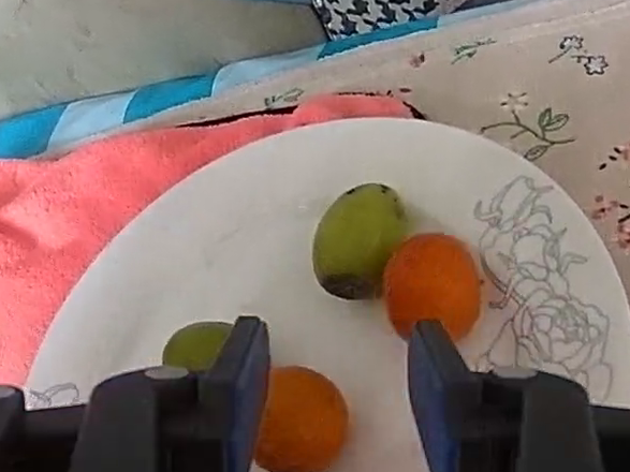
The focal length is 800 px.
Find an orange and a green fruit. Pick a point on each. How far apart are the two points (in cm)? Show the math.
Orange: at (305, 422), depth ≈ 20.3 cm
Green fruit: at (359, 239), depth ≈ 23.7 cm
Offset across the image ≈ 4.8 cm
Depth offset = 23.7 - 20.3 = 3.4 cm
Distance = sqrt(offset across the image^2 + depth offset^2) = sqrt(4.8^2 + 3.4^2) = 5.9 cm
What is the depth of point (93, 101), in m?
0.43
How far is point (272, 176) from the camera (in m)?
0.29
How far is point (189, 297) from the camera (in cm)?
27.7
